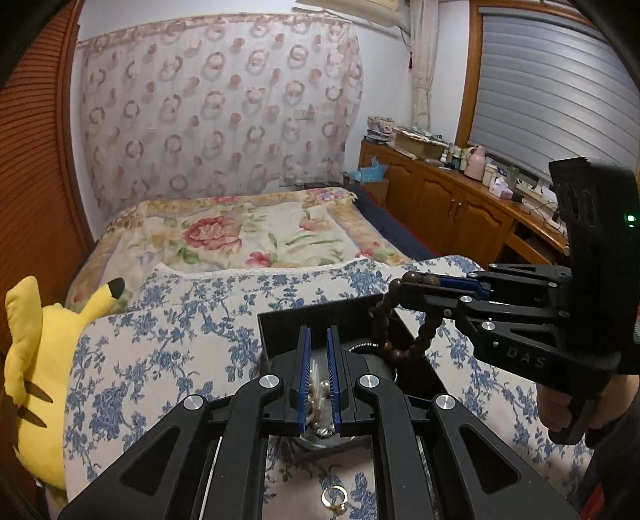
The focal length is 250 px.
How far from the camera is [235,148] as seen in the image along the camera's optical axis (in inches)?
65.06

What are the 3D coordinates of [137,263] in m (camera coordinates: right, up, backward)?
(-0.646, 0.030, -0.702)

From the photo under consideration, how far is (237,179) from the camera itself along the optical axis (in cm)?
181.3

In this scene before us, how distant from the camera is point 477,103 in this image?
127.1 centimetres

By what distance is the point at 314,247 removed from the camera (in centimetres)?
93.3

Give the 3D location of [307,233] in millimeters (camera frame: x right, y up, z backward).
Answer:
(-48, 162, -1010)

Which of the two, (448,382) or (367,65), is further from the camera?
(367,65)

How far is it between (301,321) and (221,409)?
15.8cm

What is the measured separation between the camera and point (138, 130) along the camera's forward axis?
120.3 cm

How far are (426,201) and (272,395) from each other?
5.626ft

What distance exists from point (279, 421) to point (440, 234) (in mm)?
1652

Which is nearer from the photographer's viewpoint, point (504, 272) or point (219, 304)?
point (504, 272)

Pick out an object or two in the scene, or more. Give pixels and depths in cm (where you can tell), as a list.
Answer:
- gold ring [335, 498]
- black jewelry box [320, 320]: 23.4 cm
- yellow plush toy [36, 360]
- pearl necklace [322, 396]
- bracelet [404, 344]

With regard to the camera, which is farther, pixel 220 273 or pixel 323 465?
pixel 220 273

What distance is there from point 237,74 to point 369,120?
48.34 inches

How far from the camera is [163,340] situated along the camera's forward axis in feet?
0.76

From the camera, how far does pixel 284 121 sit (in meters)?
1.67

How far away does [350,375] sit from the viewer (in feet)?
0.28
